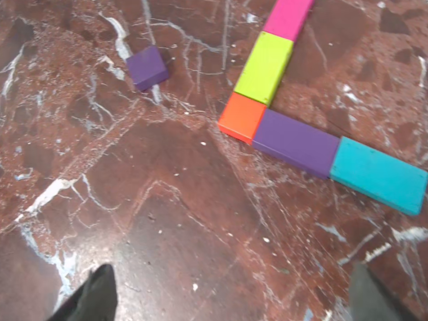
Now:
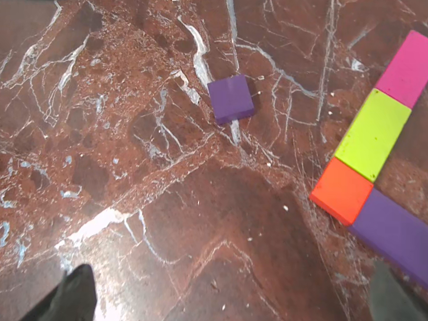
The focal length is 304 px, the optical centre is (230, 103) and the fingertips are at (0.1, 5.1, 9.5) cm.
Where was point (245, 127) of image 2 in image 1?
[165, 88]
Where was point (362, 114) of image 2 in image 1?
[253, 54]
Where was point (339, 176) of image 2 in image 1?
[238, 106]
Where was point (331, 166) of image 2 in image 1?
[232, 100]
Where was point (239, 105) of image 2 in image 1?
[153, 71]
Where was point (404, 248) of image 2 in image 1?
[293, 147]
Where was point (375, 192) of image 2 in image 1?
[270, 112]
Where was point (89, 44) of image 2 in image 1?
[25, 52]
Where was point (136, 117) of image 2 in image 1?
[72, 102]
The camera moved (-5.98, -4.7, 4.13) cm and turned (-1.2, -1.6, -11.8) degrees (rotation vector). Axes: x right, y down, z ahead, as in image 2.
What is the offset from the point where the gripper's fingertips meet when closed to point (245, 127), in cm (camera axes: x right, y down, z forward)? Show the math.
Match in image 1: (165, 88)
Lens distortion: small
Without the rotation = (165, 88) rotated by (1.2, 1.6, 11.8) degrees = (179, 70)
Disparity in x = 179 - 245 = -66 px
Pixels from centre = 179 - 230 = -51 px
Depth = (focal length · move right - pixels from centre · move ahead) / disparity = (304 · (-5.98) - (-51) · 4.13) / (-66) = (-1817.92 - (-210.63)) / (-66) = -1607.29 / (-66) = 24.4 cm
Right of the camera = (x - centre x) · depth / focal length = (245 - 230) · 24.4 / 304 = 1.2 cm
Down from the camera = (y - centre y) · depth / focal length = (127 - 103) · 24.4 / 304 = 1.9 cm
From the fingertips = (right, down, depth) - fingertips = (1.2, 1.9, 24.4) - (0.1, 5.1, 9.5) = (1.1, -3.2, 14.9) cm
If I closed now, would that point be between the fingertips? no
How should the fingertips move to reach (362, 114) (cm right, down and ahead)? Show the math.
Match in image 1: (253, 54)
Lens distortion: small
Without the rotation = (253, 54) rotated by (1.2, 1.6, 11.8) degrees = (272, 54)
Disparity in x = 272 - 362 = -90 px
Pixels from centre = 272 - 230 = 42 px
Depth = (focal length · move right - pixels from centre · move ahead) / disparity = (304 · (-5.98) - 42 · 4.13) / (-90) = (-1817.92 - 173.46) / (-90) = -1991.38 / (-90) = 22.1 cm
Right of the camera = (x - centre x) · depth / focal length = (362 - 230) · 22.1 / 304 = 9.6 cm
Down from the camera = (y - centre y) · depth / focal length = (114 - 103) · 22.1 / 304 = 0.8 cm
From the fingertips = (right, down, depth) - fingertips = (9.6, 0.8, 22.1) - (0.1, 5.1, 9.5) = (9.5, -4.3, 12.6) cm
If I closed now, would that point be between the fingertips? no
